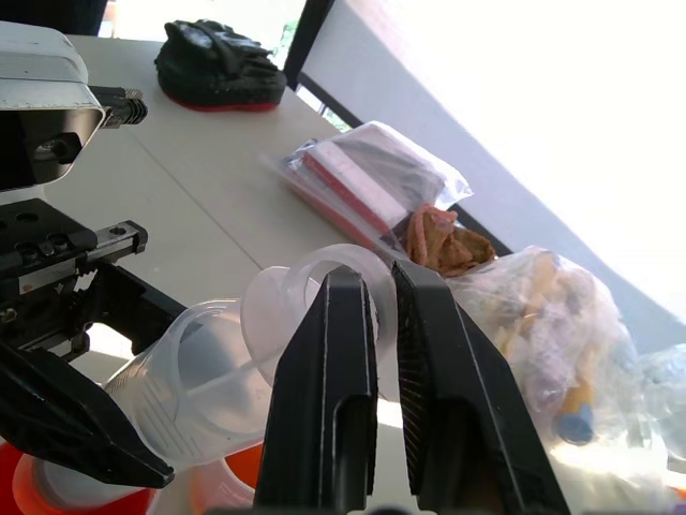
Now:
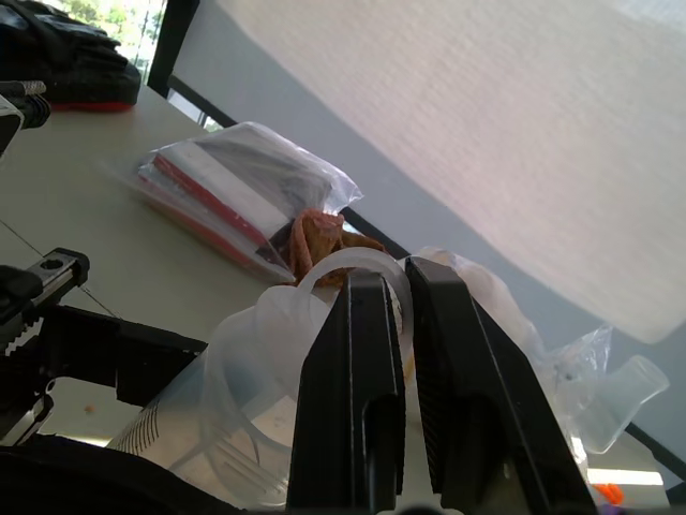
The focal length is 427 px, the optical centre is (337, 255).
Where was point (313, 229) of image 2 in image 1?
[430, 223]
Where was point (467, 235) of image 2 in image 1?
[572, 237]
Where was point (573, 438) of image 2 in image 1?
[656, 440]
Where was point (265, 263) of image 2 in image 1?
[387, 249]
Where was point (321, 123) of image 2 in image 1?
[435, 120]
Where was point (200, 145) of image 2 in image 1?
[337, 144]
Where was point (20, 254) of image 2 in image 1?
[212, 227]
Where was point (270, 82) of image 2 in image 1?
[390, 79]
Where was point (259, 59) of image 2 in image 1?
[382, 58]
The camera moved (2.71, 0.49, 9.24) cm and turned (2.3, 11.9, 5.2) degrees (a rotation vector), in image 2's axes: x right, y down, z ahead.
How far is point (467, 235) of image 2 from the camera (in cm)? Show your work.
Match in image 1: (572, 237)
Lens distortion: small
Corrected for the turn = (572, 237) rotated by (-2.3, -11.9, -5.2) degrees = (465, 239)
Shift in y = 239 - 235 = 4 px, too small to triangulate
Depth by eye ≈ 85.1 cm
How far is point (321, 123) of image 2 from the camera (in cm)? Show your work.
Match in image 1: (435, 120)
Lens distortion: small
Corrected for the turn = (435, 120) rotated by (-2.3, -11.9, -5.2) degrees = (333, 137)
Shift in y = 137 - 123 = 14 px
Pixels from centre = 137 - 255 = -118 px
Depth = (focal length × move down - pixels from centre × move ahead) / shift = (427 × 0.49 - (-118) × 9.24) / 14 = (209.23 - (-1090.32)) / 14 = 1299.55 / 14 = 92.8 cm
